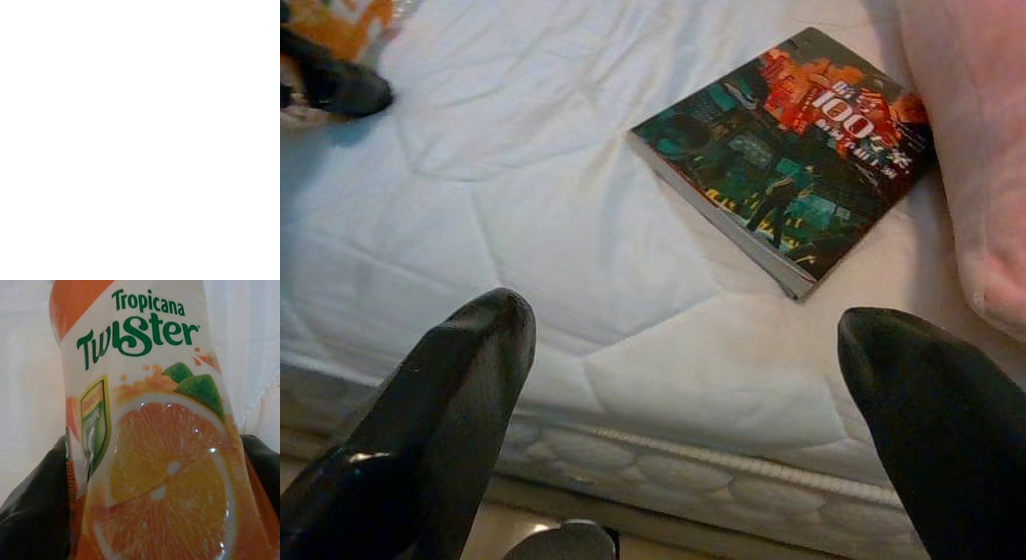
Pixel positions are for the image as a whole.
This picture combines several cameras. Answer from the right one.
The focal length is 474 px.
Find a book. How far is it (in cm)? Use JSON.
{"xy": [786, 139], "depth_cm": 29.5}
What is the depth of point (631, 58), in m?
0.32
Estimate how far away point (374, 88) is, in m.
0.26
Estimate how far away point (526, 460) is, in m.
0.36
